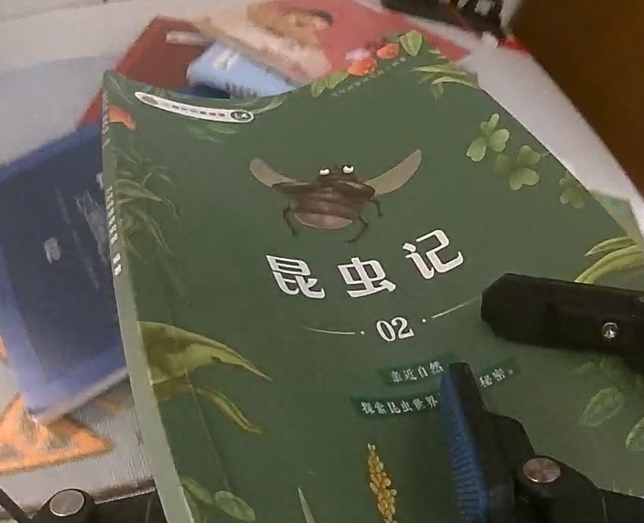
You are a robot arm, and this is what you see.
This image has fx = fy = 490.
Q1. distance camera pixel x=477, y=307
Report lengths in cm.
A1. It's roughly 14.1 cm from the lens.

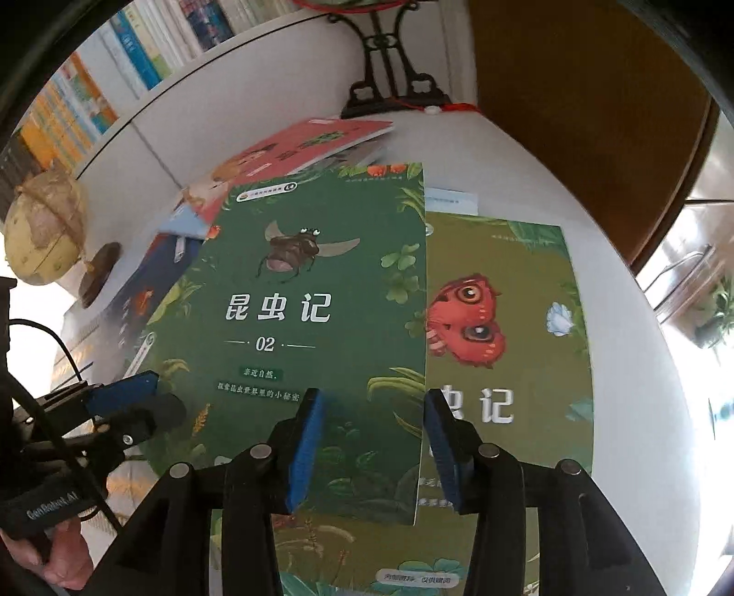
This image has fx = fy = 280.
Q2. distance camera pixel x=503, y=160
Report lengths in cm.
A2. It's roughly 21.8 cm from the lens.

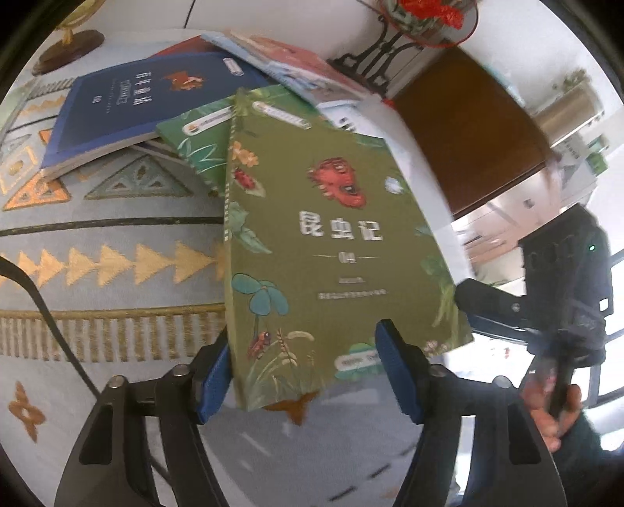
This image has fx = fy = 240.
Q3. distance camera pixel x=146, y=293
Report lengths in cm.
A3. It's roughly 11.8 cm from the lens.

